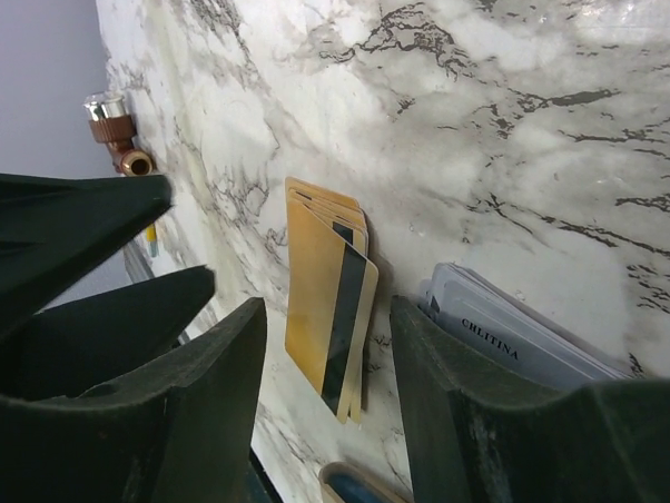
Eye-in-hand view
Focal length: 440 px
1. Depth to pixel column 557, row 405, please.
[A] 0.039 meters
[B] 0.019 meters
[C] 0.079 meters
A
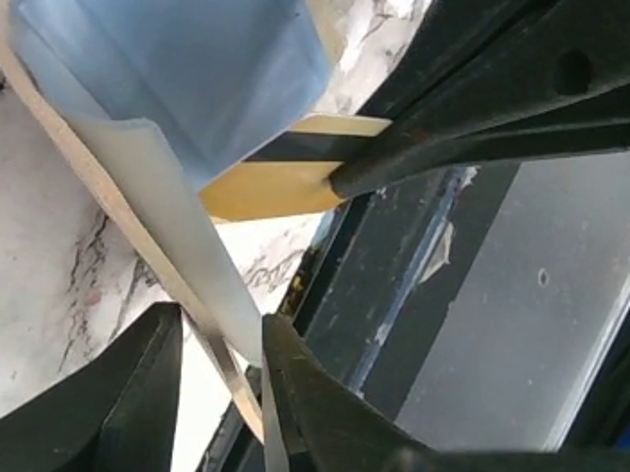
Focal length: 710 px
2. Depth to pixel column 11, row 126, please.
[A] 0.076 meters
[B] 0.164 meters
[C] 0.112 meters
B
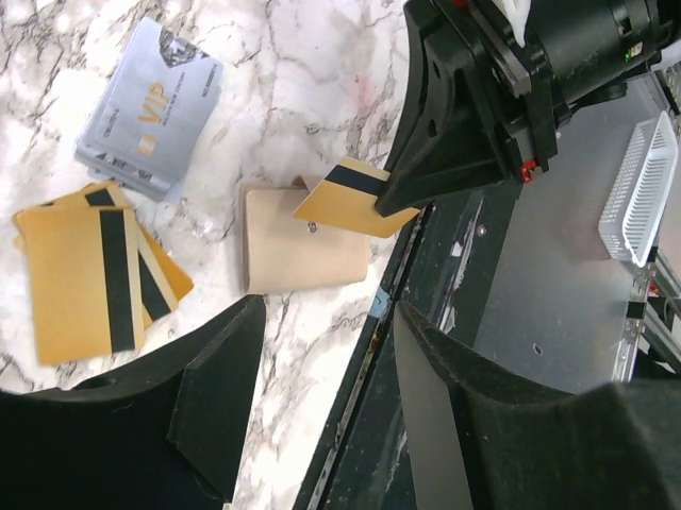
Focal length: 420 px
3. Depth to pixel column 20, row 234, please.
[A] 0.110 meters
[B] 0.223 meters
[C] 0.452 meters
B
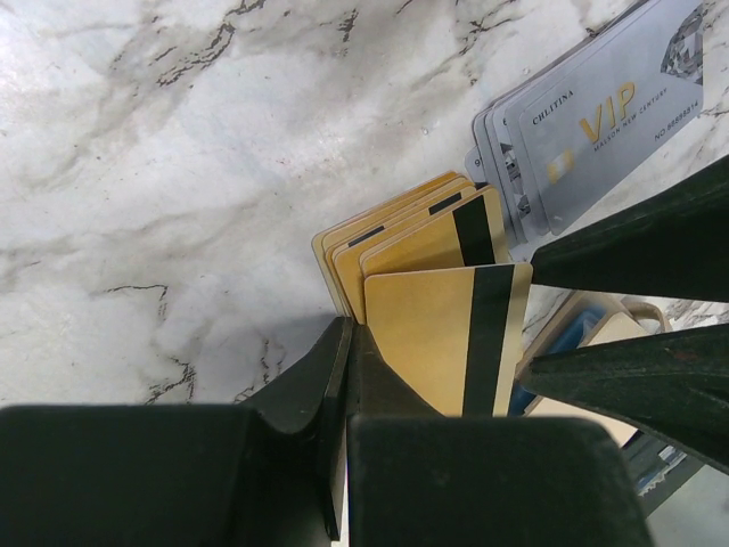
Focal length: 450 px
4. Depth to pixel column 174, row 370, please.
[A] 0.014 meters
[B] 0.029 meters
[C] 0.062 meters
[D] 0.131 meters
D
